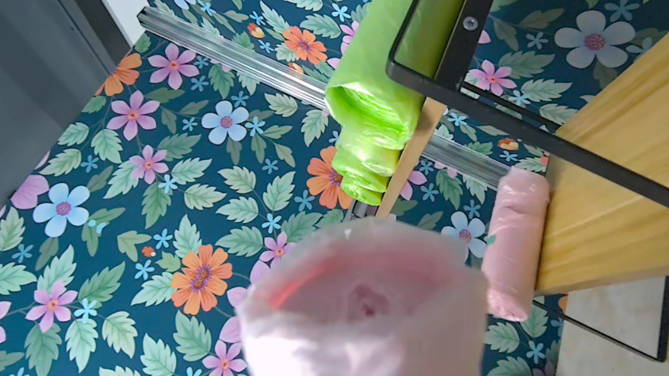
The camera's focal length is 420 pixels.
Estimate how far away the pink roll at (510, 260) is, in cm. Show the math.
Physical size ≈ 14.8 cm
Edges: (502, 318), (525, 170)
Size in the image = sqrt((525 - 502)^2 + (318 - 170)^2) = 150 px
Distance from the camera = focal length * physical size / size in the image = 420 * 14.8 / 150 = 41.4 cm
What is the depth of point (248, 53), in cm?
84.0
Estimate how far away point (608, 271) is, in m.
0.31
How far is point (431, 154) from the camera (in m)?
0.83
